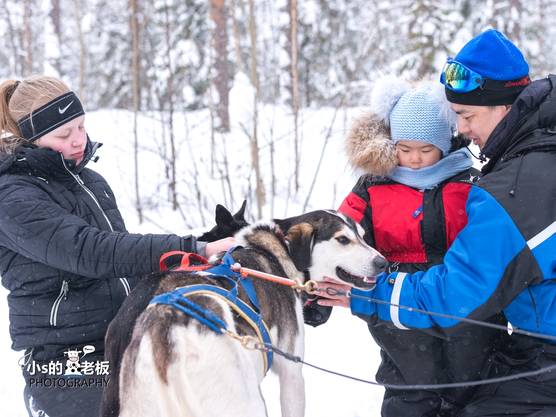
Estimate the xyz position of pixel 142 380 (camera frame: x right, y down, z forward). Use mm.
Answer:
(-527, 673, 1638)

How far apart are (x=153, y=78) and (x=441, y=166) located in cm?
837

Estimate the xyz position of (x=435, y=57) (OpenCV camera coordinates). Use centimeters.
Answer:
(558, -535, 1481)

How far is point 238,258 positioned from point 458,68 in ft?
5.09

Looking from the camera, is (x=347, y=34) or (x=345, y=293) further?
(x=347, y=34)

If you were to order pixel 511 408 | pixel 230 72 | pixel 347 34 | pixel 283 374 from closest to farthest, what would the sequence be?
pixel 511 408
pixel 283 374
pixel 230 72
pixel 347 34

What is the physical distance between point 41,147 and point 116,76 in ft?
73.4

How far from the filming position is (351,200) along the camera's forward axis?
2872 millimetres

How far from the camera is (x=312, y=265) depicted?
2725mm

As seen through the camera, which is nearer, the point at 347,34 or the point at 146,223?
the point at 146,223

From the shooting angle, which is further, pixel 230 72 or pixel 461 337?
pixel 230 72

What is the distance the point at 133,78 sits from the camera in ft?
27.9

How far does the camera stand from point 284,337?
2.38m

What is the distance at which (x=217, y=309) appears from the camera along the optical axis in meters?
1.79

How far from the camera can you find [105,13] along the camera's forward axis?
24.1m

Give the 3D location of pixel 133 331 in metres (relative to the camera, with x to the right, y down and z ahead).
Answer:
(-0.61, 0.51, 1.76)

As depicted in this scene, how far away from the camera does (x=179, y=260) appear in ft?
7.93

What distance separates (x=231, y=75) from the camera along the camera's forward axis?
771cm

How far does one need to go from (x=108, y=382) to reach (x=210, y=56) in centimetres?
737

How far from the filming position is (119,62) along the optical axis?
23244 mm

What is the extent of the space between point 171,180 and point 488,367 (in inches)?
329

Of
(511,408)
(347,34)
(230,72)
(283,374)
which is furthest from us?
(347,34)

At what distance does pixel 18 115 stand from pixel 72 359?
1491 millimetres
